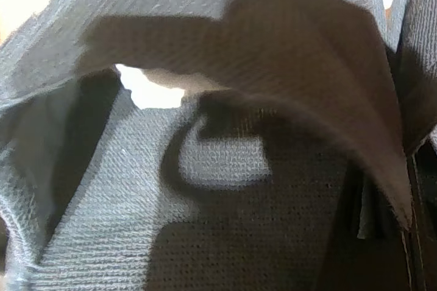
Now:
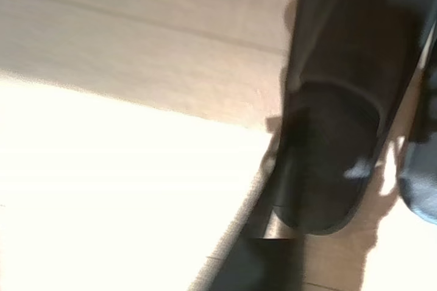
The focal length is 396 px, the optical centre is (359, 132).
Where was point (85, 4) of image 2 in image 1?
out of view
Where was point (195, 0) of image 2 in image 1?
out of view
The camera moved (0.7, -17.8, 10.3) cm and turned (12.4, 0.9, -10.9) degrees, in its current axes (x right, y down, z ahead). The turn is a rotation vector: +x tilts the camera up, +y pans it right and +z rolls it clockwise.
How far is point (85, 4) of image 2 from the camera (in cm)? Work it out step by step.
In image 1: out of view, so can't triangulate
Depth by eye ≈ 32.5 cm
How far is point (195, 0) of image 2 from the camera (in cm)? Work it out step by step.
In image 1: out of view, so can't triangulate
Depth by eye ≈ 32.0 cm
